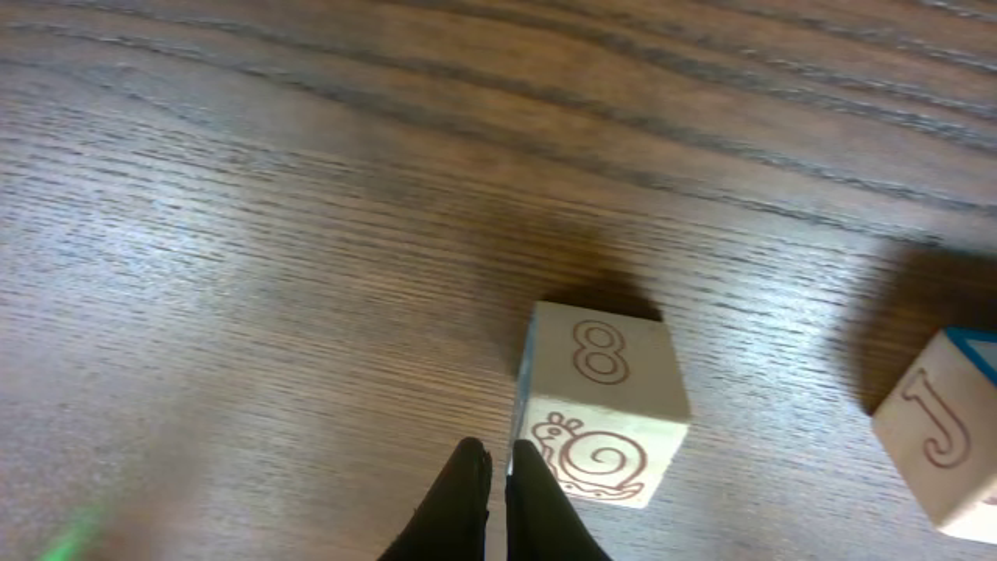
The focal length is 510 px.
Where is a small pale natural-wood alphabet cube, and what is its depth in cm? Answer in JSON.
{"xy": [600, 415], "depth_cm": 9.2}
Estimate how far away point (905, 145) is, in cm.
8.9
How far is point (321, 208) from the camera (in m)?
0.11
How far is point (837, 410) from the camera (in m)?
0.12
